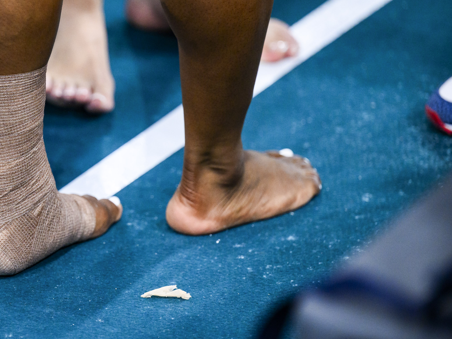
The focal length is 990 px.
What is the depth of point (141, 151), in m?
1.545
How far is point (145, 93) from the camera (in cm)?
169.2
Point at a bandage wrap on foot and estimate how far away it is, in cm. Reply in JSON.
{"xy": [17, 178], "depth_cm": 122.2}
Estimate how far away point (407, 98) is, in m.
1.622
